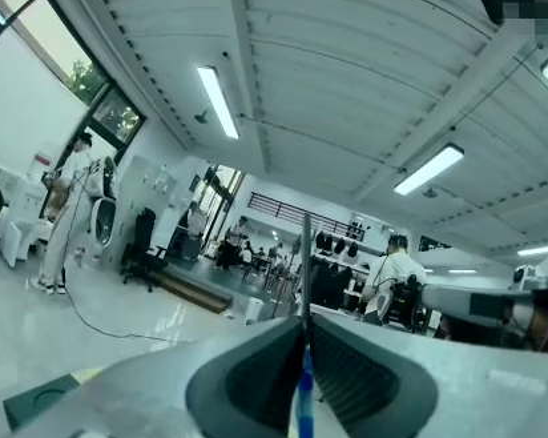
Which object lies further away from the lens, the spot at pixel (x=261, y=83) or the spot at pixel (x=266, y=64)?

spot at pixel (x=261, y=83)

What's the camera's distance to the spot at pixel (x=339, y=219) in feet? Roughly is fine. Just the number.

15

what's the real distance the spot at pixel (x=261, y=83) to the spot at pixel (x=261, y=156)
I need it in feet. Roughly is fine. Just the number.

5

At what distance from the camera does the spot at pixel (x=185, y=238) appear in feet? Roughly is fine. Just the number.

15

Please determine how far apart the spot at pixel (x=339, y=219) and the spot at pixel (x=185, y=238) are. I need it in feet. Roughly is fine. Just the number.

12

